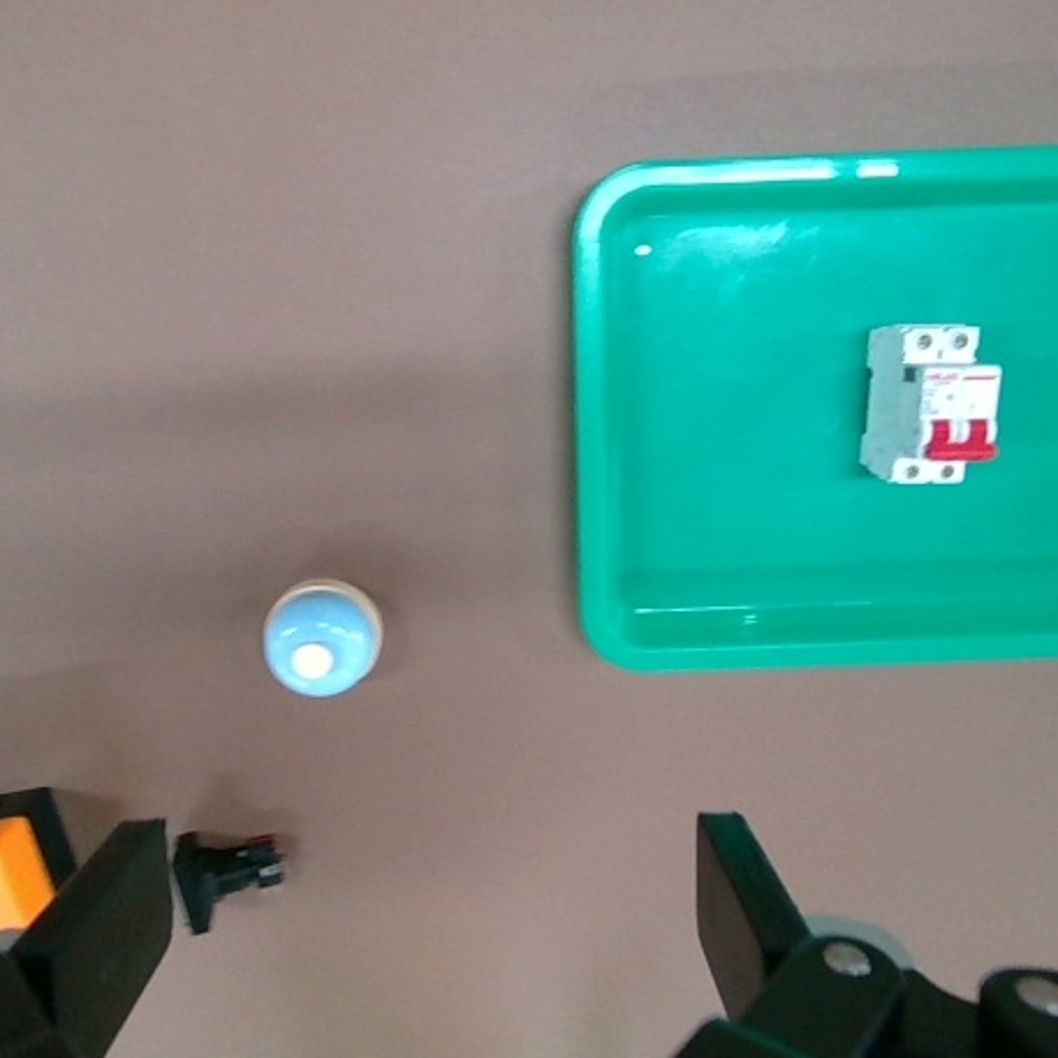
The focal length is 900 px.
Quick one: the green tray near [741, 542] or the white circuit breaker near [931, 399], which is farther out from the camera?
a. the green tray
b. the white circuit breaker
a

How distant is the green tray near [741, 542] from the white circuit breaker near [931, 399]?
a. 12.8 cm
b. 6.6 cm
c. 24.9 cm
a

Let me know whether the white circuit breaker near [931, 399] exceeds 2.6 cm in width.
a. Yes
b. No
a

